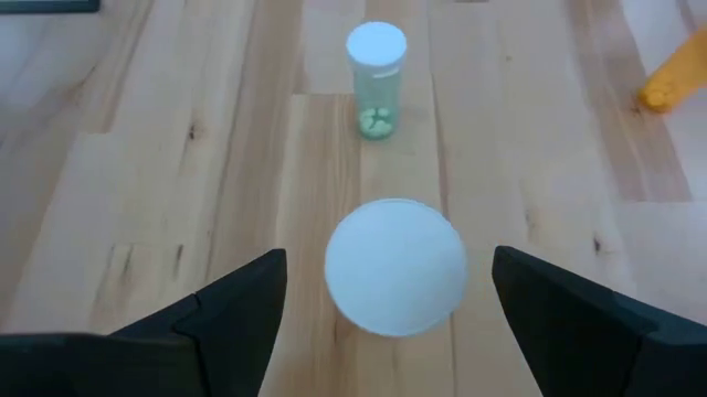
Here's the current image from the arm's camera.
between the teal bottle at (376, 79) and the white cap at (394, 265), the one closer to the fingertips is the white cap.
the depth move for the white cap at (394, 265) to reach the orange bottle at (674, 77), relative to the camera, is farther
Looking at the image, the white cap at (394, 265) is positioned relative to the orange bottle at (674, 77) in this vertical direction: down.
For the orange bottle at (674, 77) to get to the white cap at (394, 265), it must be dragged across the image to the left.
